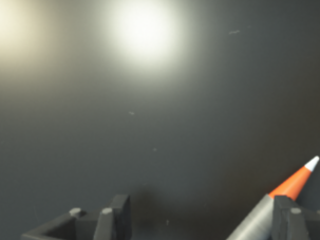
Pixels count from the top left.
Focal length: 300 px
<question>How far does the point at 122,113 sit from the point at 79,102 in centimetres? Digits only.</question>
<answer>3.1</answer>
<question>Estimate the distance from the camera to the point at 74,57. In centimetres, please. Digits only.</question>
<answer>21.8</answer>
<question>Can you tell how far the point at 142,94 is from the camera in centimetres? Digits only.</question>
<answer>20.4</answer>
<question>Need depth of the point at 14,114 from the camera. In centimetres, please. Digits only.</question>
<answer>21.9</answer>
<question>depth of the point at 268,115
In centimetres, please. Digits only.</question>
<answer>18.6</answer>
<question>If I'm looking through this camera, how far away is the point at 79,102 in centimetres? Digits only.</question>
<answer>21.2</answer>
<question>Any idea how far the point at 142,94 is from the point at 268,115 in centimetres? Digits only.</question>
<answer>8.3</answer>
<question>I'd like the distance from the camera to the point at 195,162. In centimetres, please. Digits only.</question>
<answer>19.1</answer>
